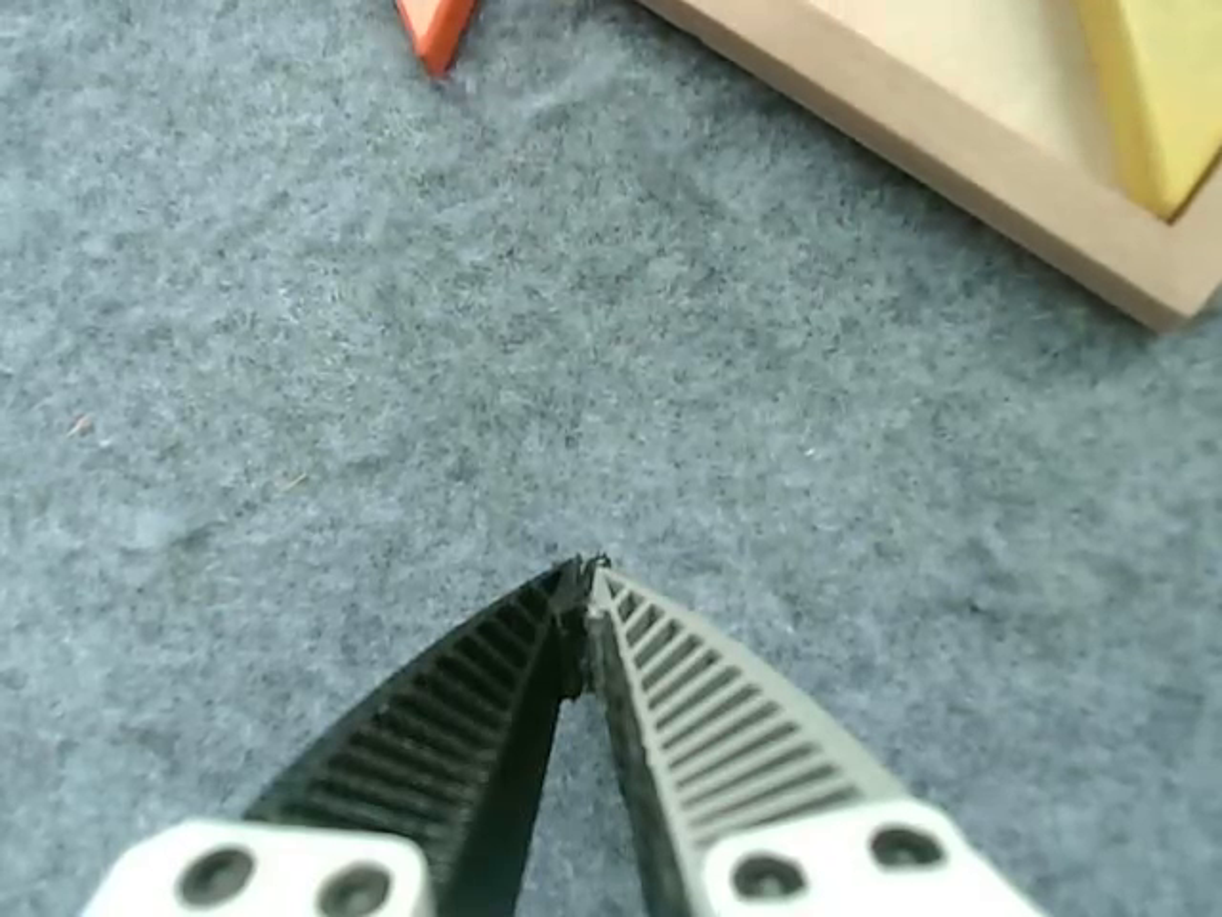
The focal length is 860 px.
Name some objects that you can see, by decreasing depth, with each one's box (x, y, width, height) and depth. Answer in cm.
- wooden tray: [642, 0, 580, 331]; 13.0 cm
- yellow triangular block: [1077, 0, 145, 218]; 12.0 cm

